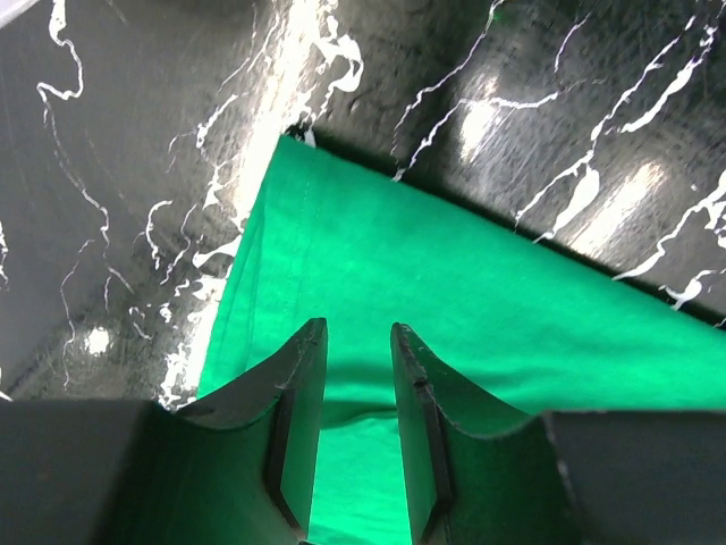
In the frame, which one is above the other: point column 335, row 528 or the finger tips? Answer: the finger tips
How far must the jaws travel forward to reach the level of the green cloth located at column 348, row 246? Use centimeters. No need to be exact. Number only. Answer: 5
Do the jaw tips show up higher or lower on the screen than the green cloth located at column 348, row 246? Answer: lower
